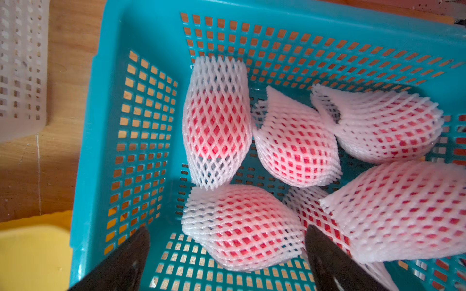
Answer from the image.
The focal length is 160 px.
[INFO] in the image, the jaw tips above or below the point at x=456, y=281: above
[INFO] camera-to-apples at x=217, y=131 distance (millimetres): 154
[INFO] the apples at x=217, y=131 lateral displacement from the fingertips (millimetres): left 11
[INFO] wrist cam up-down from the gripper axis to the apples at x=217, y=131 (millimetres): up 27
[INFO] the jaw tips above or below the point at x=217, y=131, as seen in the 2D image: below
